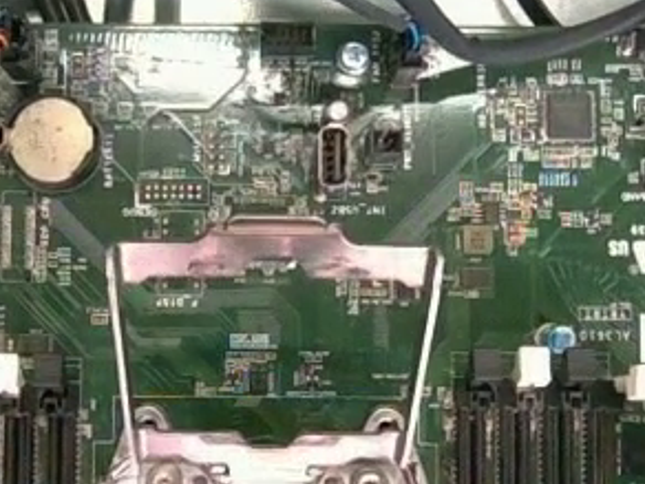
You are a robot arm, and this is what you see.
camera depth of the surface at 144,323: 20.2 cm
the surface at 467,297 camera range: 20.9 cm
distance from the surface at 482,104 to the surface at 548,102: 1.6 cm
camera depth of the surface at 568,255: 21.3 cm
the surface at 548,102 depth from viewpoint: 21.8 cm
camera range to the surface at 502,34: 21.7 cm
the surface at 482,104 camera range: 21.6 cm
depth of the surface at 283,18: 22.8 cm
